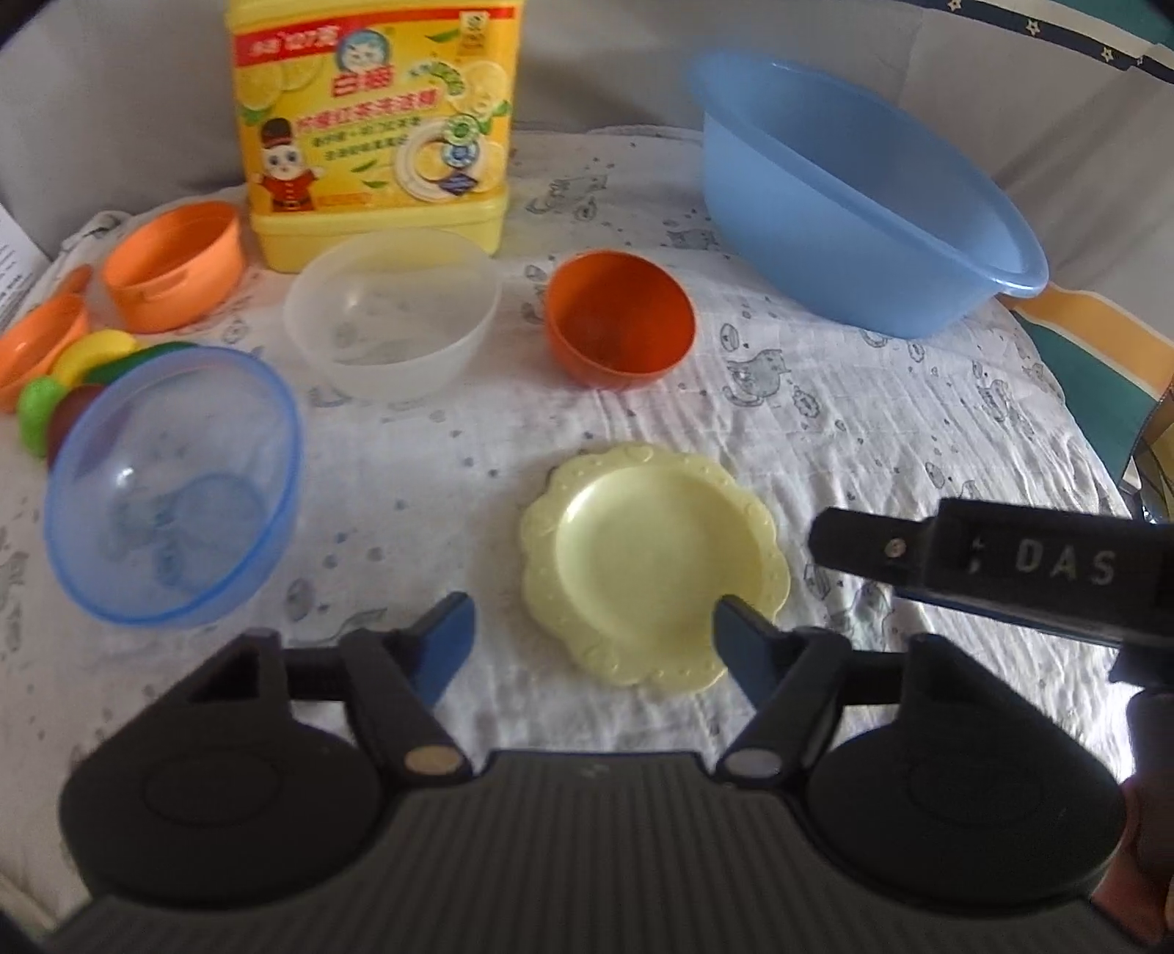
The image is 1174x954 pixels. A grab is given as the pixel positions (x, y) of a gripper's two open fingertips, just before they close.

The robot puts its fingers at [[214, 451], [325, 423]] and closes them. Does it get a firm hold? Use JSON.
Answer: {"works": false, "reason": "finger_hits_object"}

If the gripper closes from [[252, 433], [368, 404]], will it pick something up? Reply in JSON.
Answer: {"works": false, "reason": "finger_hits_object"}

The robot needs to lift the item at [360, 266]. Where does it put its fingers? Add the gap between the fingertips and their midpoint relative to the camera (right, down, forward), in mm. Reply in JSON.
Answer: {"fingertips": [[275, 360], [339, 346]], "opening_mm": 30, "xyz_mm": [-125, -52, 213]}

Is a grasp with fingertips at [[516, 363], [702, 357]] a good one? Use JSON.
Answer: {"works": true}

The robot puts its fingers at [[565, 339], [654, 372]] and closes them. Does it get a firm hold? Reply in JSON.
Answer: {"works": false, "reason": "too_narrow"}

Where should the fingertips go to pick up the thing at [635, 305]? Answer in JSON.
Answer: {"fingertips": [[519, 329], [706, 374]]}

